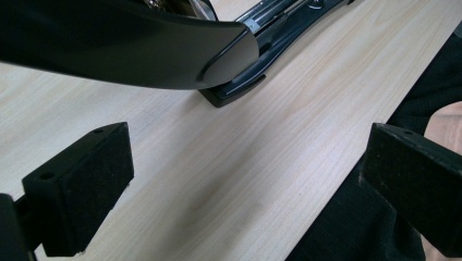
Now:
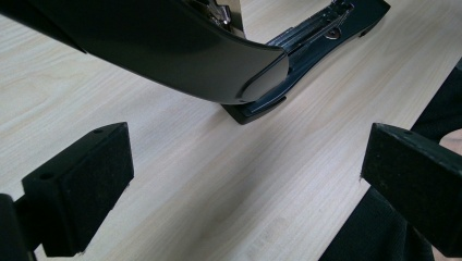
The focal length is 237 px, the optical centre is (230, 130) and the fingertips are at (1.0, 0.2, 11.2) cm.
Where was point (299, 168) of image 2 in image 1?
[278, 151]
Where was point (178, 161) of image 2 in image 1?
[150, 149]
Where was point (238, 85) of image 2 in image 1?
[194, 68]
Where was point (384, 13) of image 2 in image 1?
out of view
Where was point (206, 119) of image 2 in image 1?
[179, 103]
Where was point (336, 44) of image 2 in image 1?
[319, 14]
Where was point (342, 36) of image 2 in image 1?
[327, 4]
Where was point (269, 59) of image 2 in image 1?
[228, 37]
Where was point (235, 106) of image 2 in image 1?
[207, 89]
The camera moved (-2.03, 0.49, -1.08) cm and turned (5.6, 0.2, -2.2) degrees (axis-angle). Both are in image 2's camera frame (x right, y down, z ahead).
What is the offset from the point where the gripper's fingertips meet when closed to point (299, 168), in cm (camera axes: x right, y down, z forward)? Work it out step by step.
Same point in image 1: (278, 151)
Lens distortion: small
Without the rotation = (278, 151) rotated by (-5.6, -0.2, 2.2) degrees = (277, 176)
Parallax in x = 277 - 299 = -22 px
Pixels from centre = 277 - 230 = 47 px
Depth = (focal length * move right - pixels from centre * move ahead) / parallax = (237 * (-2.03) - 47 * (-1.08)) / (-22) = (-481.11 - (-50.76)) / (-22) = -430.35 / (-22) = 19.6 cm
Right of the camera = (x - centre x) * depth / focal length = (299 - 230) * 19.6 / 237 = 5.7 cm
Down from the camera = (y - centre y) * depth / focal length = (168 - 130) * 19.6 / 237 = 3.1 cm
From the fingertips = (right, down, depth) - fingertips = (5.7, 3.1, 19.6) - (1.0, 0.2, 11.2) = (4.7, 2.9, 8.4) cm
If I closed now, would that point be between the fingertips? no
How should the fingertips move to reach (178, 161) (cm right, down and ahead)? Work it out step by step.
Same point in image 1: (150, 149)
Lens distortion: small
Without the rotation = (150, 149) rotated by (-5.6, -0.2, 2.2) degrees = (147, 169)
Parallax in x = 147 - 178 = -31 px
Pixels from centre = 147 - 230 = -83 px
Depth = (focal length * move right - pixels from centre * move ahead) / parallax = (237 * (-2.03) - (-83) * (-1.08)) / (-31) = (-481.11 - 89.64) / (-31) = -570.75 / (-31) = 18.4 cm
Right of the camera = (x - centre x) * depth / focal length = (178 - 230) * 18.4 / 237 = -4.0 cm
Down from the camera = (y - centre y) * depth / focal length = (161 - 130) * 18.4 / 237 = 2.4 cm
From the fingertips = (right, down, depth) - fingertips = (-4.0, 2.4, 18.4) - (1.0, 0.2, 11.2) = (-5.0, 2.2, 7.2) cm
If I closed now, would that point be between the fingertips? no
